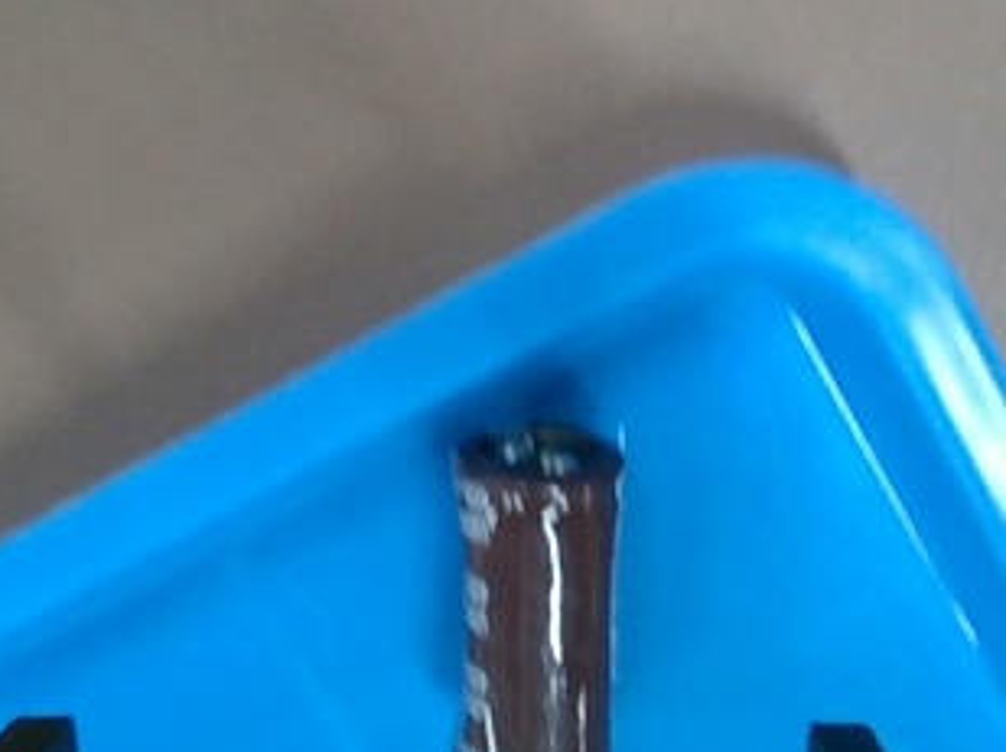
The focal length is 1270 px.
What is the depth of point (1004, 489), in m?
0.194
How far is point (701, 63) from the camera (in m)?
0.216
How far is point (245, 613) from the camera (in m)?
0.245
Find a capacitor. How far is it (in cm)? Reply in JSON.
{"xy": [542, 613], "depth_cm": 21.1}
